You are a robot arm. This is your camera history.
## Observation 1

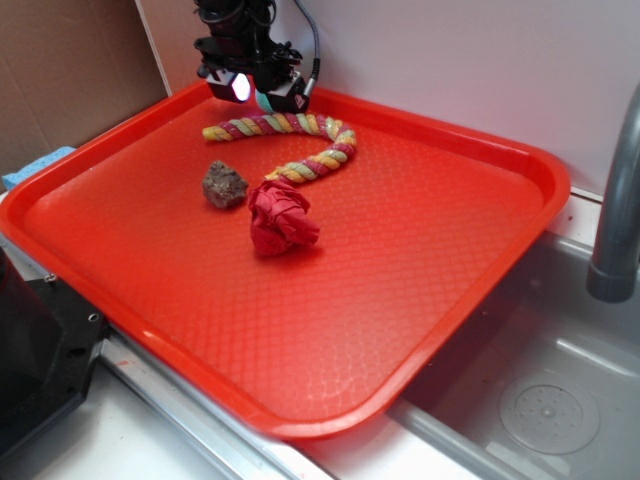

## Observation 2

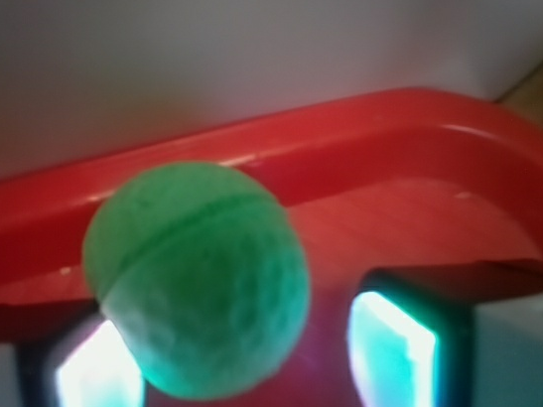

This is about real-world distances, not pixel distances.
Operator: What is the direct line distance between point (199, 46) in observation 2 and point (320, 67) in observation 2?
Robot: about 0.027 m
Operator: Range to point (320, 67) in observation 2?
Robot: about 0.070 m
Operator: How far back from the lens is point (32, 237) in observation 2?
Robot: about 0.065 m
